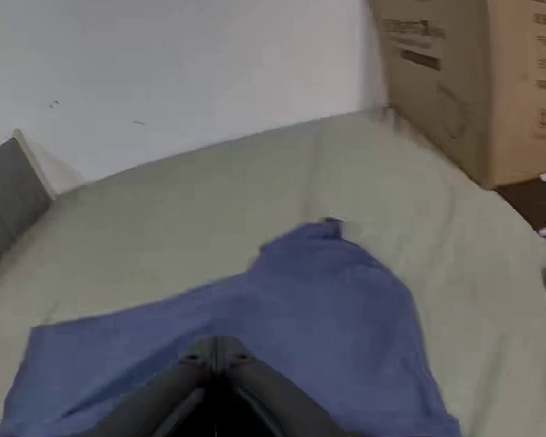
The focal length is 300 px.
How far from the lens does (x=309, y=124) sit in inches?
39.27

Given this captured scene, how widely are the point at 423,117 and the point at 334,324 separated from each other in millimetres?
647

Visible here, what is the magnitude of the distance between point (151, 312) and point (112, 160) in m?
0.874

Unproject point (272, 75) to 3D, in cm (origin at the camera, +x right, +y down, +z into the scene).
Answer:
(1.3, -47.7, 93.7)

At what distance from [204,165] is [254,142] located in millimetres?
186

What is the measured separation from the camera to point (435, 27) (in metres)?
0.509

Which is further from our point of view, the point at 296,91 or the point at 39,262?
the point at 296,91

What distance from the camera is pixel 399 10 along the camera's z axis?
0.630 m

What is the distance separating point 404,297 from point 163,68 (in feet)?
3.176

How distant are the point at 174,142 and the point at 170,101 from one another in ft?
0.529

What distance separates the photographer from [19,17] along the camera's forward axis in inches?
26.28

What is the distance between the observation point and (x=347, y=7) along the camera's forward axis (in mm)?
808

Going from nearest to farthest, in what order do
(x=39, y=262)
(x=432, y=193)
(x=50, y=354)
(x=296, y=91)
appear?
(x=50, y=354) < (x=432, y=193) < (x=39, y=262) < (x=296, y=91)

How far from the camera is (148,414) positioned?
60 millimetres

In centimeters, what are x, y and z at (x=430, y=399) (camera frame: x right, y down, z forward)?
(17.7, 18.7, 25.6)

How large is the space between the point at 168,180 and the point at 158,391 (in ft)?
2.953

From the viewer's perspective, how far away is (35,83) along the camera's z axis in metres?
0.838

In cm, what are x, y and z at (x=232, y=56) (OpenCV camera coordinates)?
(-11.6, -53.6, 89.0)

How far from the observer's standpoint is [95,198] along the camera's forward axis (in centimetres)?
96.1

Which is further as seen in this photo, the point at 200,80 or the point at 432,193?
the point at 200,80

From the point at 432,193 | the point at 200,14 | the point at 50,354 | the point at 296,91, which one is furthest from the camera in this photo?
the point at 296,91

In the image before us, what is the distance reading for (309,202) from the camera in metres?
0.610
